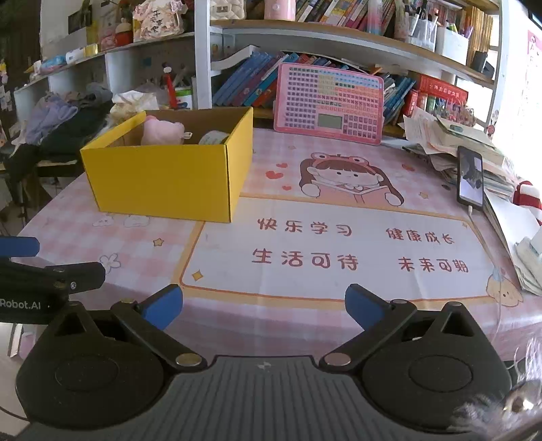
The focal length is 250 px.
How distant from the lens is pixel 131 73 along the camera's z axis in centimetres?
81.5

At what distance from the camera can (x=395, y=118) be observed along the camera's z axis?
0.695m

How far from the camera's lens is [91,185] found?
0.339 meters

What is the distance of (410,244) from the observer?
1.094 ft

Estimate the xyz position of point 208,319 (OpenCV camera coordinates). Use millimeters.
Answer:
(-55, 96, 243)

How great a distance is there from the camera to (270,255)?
0.314 m

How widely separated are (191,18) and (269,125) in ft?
1.455

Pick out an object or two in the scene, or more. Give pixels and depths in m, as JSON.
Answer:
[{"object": "pink learning board", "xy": [329, 103], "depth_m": 0.640}, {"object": "phone", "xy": [470, 181], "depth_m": 0.420}, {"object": "printed mat", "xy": [339, 244], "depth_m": 0.332}]

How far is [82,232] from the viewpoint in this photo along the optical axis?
0.332m

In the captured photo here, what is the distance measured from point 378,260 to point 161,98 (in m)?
0.757

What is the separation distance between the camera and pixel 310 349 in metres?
0.220

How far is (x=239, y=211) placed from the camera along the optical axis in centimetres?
38.1

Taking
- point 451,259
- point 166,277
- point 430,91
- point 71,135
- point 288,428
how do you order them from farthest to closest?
1. point 430,91
2. point 71,135
3. point 451,259
4. point 166,277
5. point 288,428

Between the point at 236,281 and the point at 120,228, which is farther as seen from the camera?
the point at 120,228

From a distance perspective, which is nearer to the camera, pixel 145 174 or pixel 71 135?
pixel 145 174

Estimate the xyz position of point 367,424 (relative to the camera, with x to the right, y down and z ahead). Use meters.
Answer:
(0.020, 0.038, 0.034)

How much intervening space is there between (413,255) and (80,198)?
0.589 metres

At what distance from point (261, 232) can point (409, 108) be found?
684 mm
